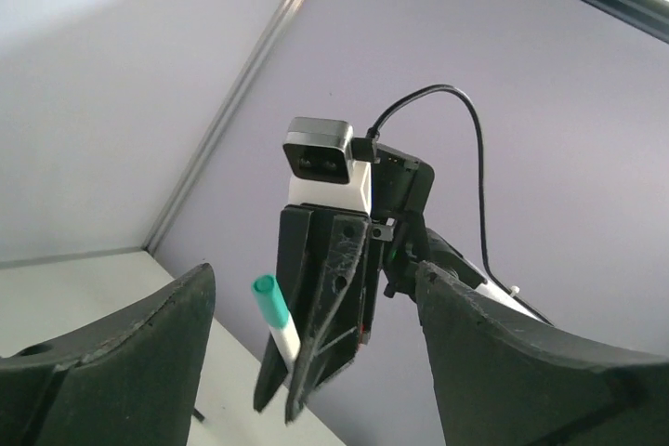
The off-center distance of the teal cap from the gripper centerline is 2.2 centimetres left.
